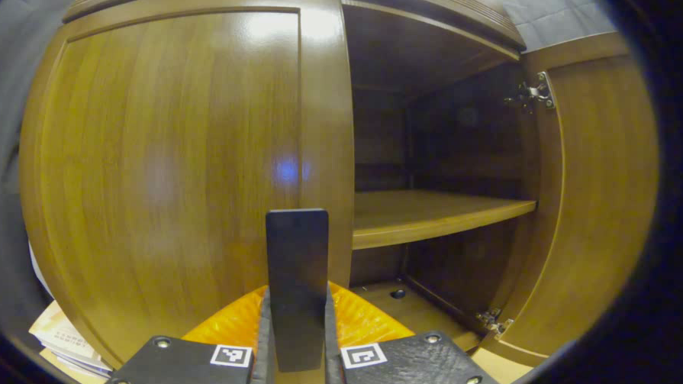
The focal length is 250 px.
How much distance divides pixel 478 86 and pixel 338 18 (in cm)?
30.3

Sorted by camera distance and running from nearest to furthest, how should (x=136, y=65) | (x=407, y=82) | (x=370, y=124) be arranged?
(x=136, y=65), (x=407, y=82), (x=370, y=124)

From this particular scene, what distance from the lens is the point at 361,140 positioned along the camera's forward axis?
50.4cm

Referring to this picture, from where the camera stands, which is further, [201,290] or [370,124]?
[370,124]

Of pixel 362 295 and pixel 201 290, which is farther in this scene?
pixel 362 295

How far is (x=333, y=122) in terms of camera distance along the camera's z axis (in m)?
0.150

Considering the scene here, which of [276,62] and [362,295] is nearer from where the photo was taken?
[276,62]

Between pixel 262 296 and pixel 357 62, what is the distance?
13.82 inches

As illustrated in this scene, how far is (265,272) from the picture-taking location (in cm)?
15.1

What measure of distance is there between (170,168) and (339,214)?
0.373 feet

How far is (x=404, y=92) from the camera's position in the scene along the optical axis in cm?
48.4

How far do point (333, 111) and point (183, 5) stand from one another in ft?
0.502

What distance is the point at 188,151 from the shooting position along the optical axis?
12.5 cm

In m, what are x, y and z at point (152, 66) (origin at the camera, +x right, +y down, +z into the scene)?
(-0.123, -0.094, 0.105)

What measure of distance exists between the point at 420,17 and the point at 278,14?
154 millimetres

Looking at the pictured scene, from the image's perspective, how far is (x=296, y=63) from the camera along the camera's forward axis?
139 millimetres

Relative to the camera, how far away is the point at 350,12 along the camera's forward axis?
0.568ft

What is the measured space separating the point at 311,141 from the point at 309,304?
108 millimetres

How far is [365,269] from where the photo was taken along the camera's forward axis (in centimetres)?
57.4

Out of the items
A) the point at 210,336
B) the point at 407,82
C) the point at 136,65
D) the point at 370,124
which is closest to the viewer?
the point at 210,336

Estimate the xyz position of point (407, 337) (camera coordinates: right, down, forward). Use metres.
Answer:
(0.029, 0.064, 0.077)

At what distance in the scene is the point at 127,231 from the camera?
0.116 metres

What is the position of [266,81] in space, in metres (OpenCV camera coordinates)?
(-0.045, -0.080, 0.134)
